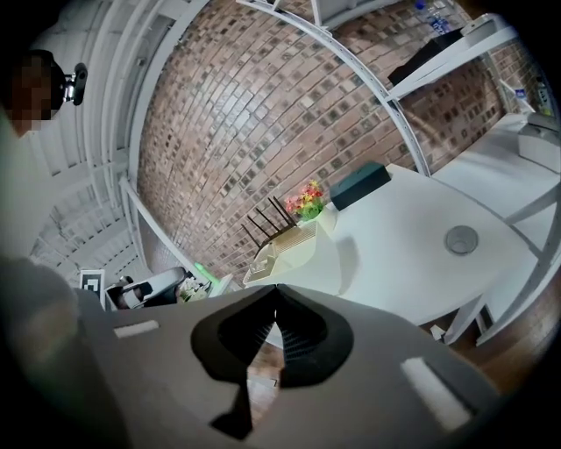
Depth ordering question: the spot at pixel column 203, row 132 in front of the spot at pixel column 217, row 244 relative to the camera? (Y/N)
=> Y
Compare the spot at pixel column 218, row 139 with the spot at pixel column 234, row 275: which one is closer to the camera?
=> The spot at pixel column 218, row 139
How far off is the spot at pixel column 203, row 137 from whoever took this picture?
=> 0.682 metres
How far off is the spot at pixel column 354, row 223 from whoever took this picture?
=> 0.388 metres
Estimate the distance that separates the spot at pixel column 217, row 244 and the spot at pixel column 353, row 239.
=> 1.145 metres
